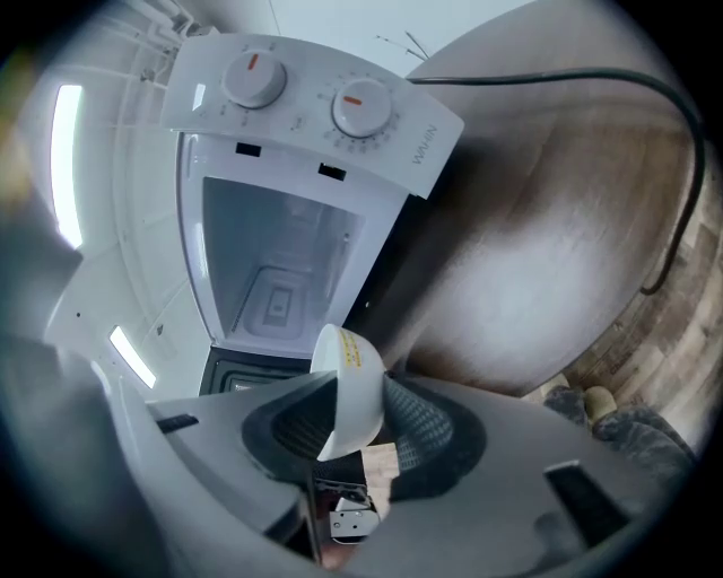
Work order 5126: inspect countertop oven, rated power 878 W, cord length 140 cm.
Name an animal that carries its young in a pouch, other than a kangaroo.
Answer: A wombat
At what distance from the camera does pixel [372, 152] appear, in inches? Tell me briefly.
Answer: Close to 4.2 inches.
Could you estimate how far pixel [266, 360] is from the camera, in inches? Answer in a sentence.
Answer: I'd estimate 11.2 inches.
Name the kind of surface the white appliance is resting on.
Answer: A brown wooden-looking tabletop
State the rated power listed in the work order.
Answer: The rated power listed is 878 W.
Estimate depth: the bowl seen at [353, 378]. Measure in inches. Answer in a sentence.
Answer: Its depth is about 3.9 inches.
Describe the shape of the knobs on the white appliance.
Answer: The knobs are round.
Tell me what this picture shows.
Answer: A gripper holds a small white bowl in front of an open white microwave on a brown table, seen through a wide-angle lens.
